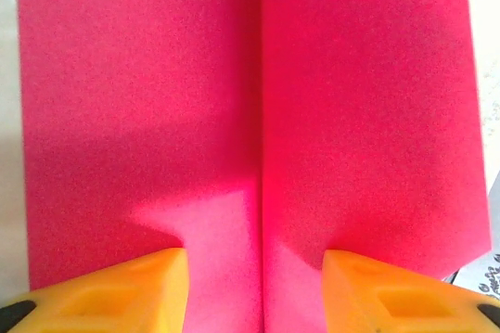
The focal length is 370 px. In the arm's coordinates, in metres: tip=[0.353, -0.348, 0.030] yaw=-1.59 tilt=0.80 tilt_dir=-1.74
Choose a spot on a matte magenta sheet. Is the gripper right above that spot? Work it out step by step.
Matte magenta sheet: at (145, 63)
Where the gripper would land: (234, 248)
Error right in the picture ~ -0.014 m
Error up in the picture ~ 0.056 m
Picture right, in the arm's axes = (cos(yaw), sin(yaw)) = (cos(-1.59), sin(-1.59)) = (-0.019, -1.000)
Picture up, in the arm's axes = (-sin(yaw), cos(yaw)) = (1.000, -0.019)
Move = error right * picture right + error up * picture up = -0.014 * (-0.019, -1.000) + 0.056 * (1.000, -0.019) = (0.056, 0.013) m
Goal = tip + move = (0.353, -0.348) + (0.056, 0.013) = (0.409, -0.335) m
Distance to move = sqrt(0.056**2 + 0.013**2) = 0.057 m
Lined up (within 0.02 m)? 0.057 >= 0.02, so no
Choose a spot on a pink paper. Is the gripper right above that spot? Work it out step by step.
Pink paper: at (372, 166)
Where the gripper would land: (234, 248)
Error right in the picture ~ 0.029 m
Error up in the picture ~ 0.024 m
Picture right, in the arm's axes = (cos(yaw), sin(yaw)) = (cos(-1.59), sin(-1.59)) = (-0.019, -1.000)
Picture up, in the arm's axes = (-sin(yaw), cos(yaw)) = (1.000, -0.019)
Move = error right * picture right + error up * picture up = 0.029 * (-0.019, -1.000) + 0.024 * (1.000, -0.019) = (0.023, -0.029) m
Goal = tip + move = (0.353, -0.348) + (0.023, -0.029) = (0.376, -0.377) m
Distance to move = sqrt(0.023**2 + (-0.029)**2) = 0.037 m
Lined up (within 0.02 m)? 0.037 >= 0.02, so no
